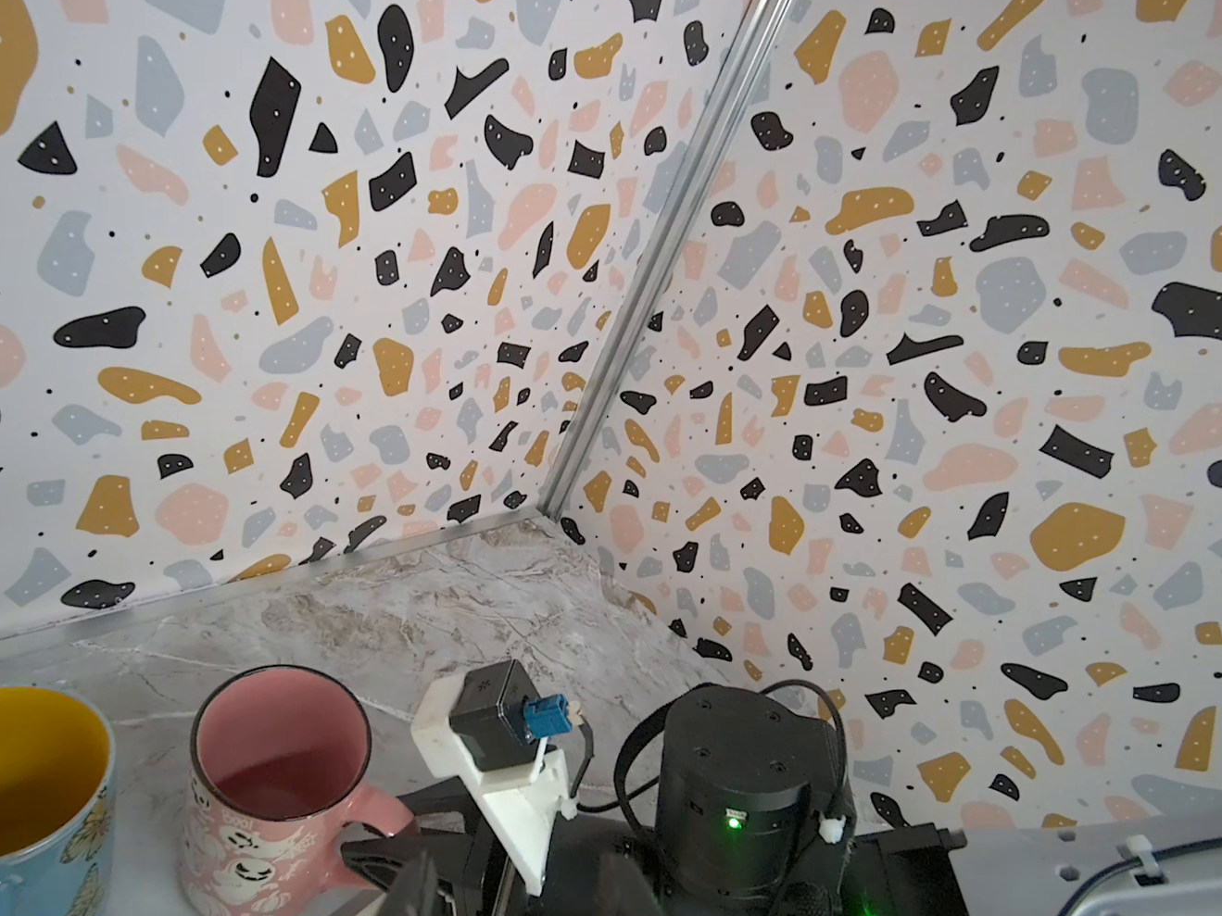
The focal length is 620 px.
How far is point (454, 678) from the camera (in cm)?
27.0
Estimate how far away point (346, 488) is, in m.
0.615
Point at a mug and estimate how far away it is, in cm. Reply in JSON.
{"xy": [283, 734], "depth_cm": 36.2}
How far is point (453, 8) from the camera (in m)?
0.429
